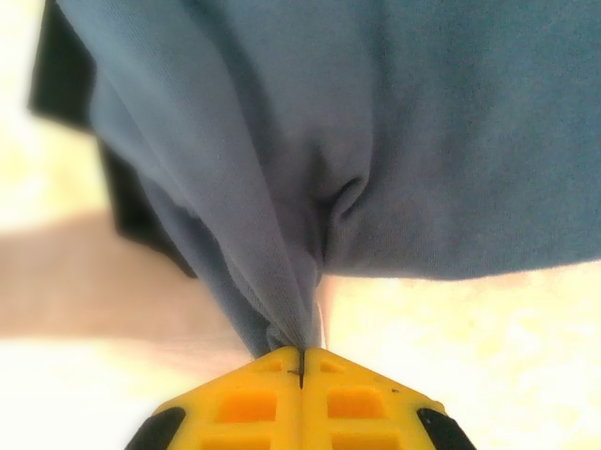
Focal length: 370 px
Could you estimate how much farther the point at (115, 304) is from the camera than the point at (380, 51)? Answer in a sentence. The gap is 8.2 centimetres.
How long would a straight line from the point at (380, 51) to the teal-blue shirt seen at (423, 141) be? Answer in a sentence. I'd say 2.8 centimetres.
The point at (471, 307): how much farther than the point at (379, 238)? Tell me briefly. About 5.6 centimetres further away.
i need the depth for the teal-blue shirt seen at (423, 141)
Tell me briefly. Somewhere near 10.7 centimetres.
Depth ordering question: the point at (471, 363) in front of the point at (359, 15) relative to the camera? nope
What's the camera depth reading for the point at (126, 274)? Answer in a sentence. Its depth is about 18.3 centimetres.
